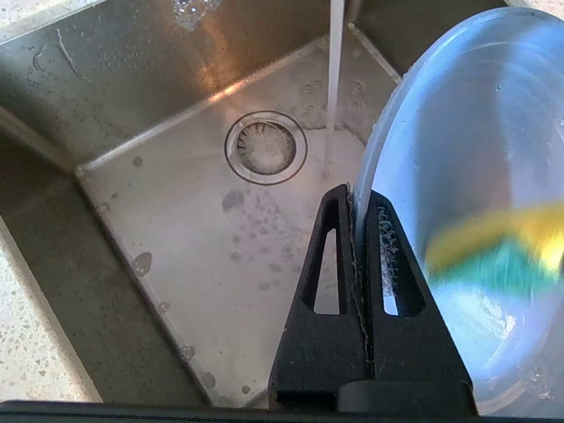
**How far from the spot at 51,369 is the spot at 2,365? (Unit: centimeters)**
3

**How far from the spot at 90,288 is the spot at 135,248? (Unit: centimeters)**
14

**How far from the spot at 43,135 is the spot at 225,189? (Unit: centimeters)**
22

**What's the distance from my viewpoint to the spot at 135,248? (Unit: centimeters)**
50

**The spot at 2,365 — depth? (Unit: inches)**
10

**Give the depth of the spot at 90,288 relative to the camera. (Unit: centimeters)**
37

